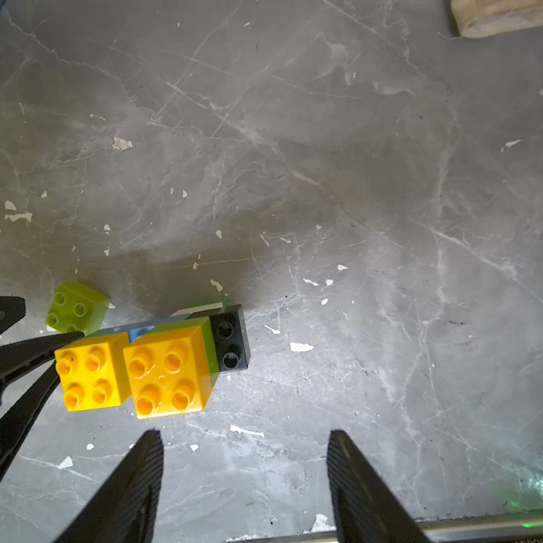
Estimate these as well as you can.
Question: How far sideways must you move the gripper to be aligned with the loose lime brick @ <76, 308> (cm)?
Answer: Left by 12 cm

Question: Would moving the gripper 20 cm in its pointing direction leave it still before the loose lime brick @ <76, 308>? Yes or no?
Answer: No

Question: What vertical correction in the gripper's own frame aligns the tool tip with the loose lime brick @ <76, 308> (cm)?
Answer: Down by 3 cm

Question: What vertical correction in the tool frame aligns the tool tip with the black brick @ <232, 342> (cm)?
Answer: Down by 3 cm

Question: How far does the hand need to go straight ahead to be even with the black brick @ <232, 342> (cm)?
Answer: 8 cm

